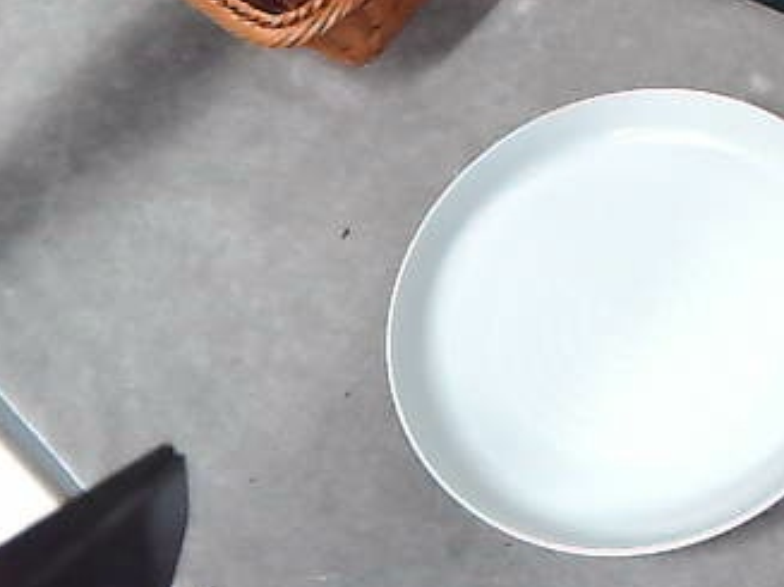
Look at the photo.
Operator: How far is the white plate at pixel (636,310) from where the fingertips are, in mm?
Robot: About 286 millimetres
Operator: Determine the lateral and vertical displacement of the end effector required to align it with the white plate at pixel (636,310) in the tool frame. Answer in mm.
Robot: 51 millimetres to the right and 107 millimetres down
